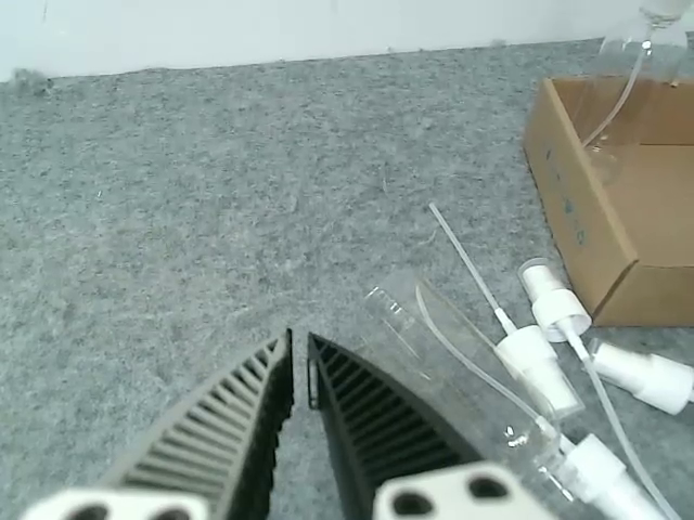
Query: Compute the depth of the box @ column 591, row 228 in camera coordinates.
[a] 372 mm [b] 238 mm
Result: [b]
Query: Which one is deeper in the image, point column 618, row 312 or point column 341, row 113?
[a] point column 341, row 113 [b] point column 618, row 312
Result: [a]
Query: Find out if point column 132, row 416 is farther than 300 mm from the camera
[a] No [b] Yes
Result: [a]
